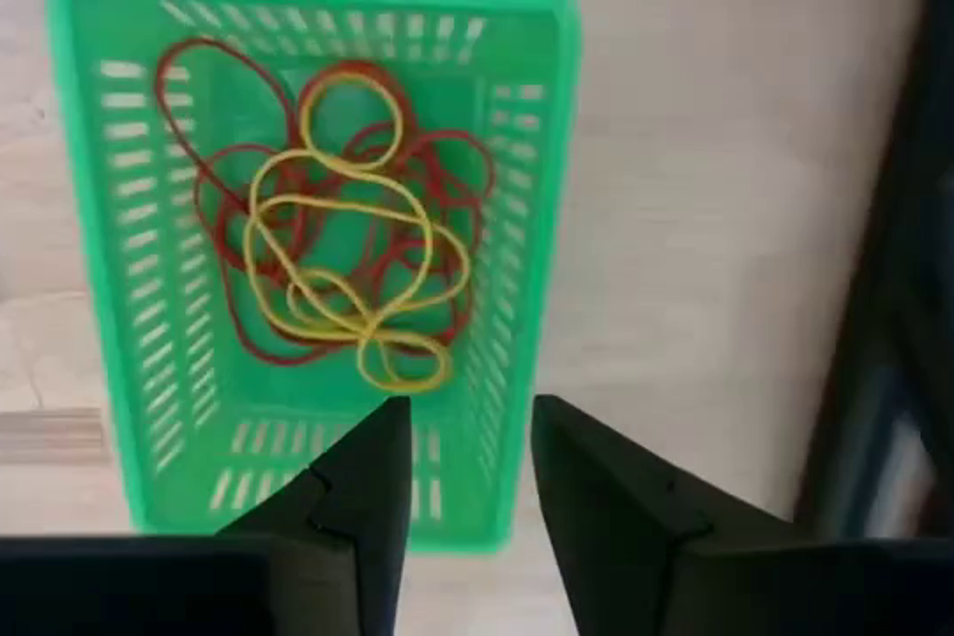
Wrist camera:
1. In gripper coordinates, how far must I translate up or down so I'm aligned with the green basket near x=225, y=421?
Shift 5.2 cm down.
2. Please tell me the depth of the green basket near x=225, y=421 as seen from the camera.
21.0 cm or so.
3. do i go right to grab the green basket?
No
